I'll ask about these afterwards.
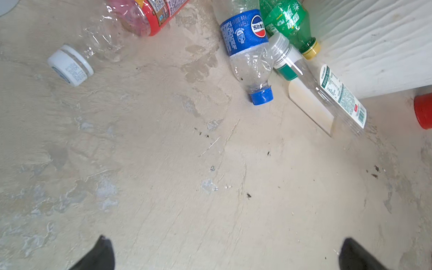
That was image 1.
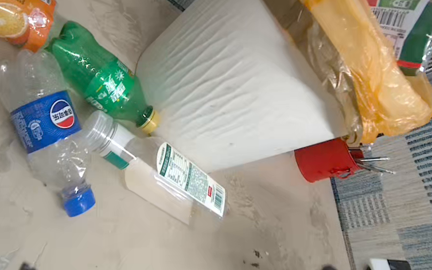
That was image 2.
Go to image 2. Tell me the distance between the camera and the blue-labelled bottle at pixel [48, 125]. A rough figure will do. The camera is 29 cm from the blue-labelled bottle at pixel [48, 125].
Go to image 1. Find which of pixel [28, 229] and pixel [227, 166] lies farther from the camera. I'd go with pixel [227, 166].
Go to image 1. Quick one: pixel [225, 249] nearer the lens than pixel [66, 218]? no
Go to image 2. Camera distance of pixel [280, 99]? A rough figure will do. Around 34 cm.
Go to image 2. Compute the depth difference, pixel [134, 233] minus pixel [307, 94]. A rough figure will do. The gap is 7 cm.
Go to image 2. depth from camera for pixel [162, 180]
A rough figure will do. Approximately 38 cm.
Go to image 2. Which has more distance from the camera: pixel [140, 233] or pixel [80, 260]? Pixel [140, 233].
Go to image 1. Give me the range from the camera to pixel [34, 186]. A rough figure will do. Its depth is about 21 cm.
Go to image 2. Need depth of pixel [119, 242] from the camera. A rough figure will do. Somewhere near 37 cm.
